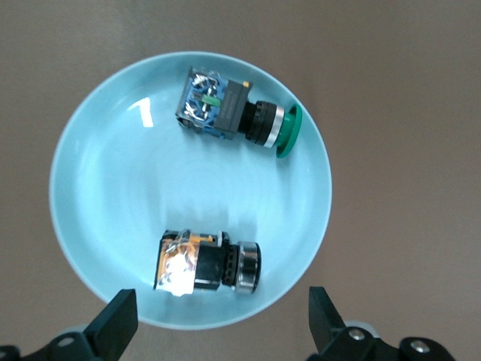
gripper to the orange switch seen at (209, 262) move?? left right up down fwd back
In mm, please.
=> 11 mm to the left, 11 mm up and 22 mm forward to get there.
